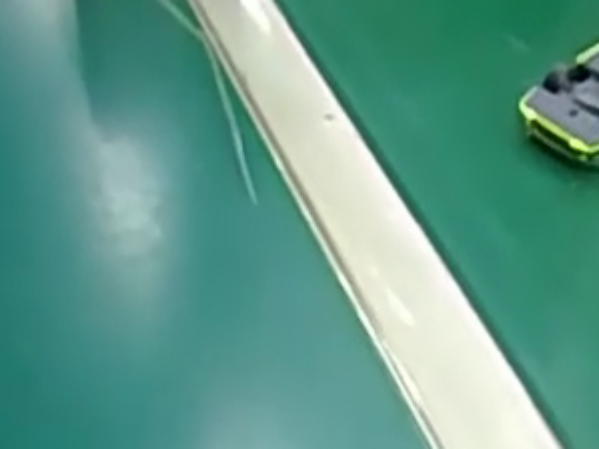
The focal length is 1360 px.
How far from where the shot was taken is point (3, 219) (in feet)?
1.89

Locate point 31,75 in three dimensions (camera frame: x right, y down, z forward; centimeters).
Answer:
(-13.1, -7.3, 65.9)

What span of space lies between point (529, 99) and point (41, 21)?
0.838ft

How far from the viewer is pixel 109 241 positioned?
548mm

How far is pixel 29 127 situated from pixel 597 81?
0.858 feet

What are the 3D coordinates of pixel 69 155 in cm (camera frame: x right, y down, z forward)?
(-10.4, -3.1, 61.3)

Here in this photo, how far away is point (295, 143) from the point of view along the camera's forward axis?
24.51 inches

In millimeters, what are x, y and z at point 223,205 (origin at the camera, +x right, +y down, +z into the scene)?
(-32, -8, 573)

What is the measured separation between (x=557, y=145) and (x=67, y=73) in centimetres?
23.9

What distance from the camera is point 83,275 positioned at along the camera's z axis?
0.55 metres

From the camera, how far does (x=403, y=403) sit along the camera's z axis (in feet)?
1.49

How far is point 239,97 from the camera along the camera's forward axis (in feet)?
2.07

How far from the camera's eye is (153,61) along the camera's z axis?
0.67 m

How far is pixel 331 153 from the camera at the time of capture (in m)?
0.60

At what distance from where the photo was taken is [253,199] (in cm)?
57.1
